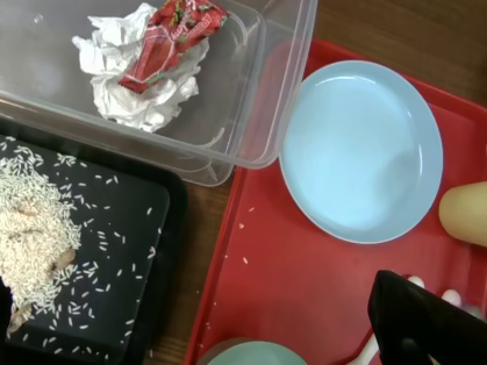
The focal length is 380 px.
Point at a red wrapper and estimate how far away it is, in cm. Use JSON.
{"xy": [187, 20], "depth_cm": 34.5}
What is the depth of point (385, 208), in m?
0.390
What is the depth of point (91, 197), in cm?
33.5
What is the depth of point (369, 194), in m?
0.389
